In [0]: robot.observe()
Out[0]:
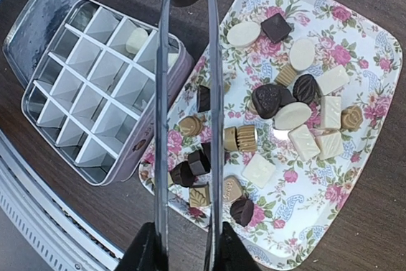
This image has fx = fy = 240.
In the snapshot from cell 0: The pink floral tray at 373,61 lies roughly 11 in from the fingertips.
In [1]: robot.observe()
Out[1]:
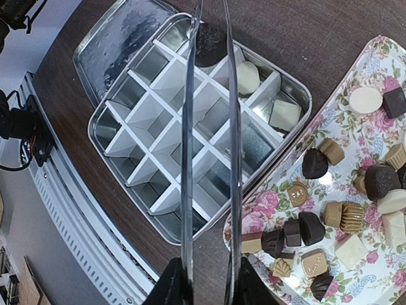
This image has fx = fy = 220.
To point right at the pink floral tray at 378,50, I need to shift 8 in to the right and 5 in up.
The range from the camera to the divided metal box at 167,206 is 8 in.
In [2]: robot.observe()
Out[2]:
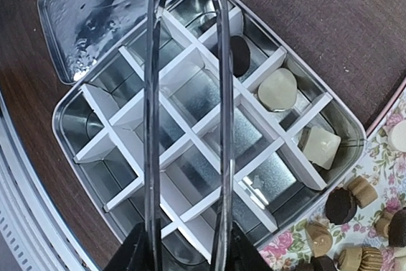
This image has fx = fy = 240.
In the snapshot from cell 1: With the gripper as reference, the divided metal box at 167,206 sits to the left.
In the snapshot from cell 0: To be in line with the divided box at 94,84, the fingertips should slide 4 in to the left.
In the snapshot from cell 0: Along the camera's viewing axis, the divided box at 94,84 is 10 in out.
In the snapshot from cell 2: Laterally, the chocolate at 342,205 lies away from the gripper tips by 5 in to the right.
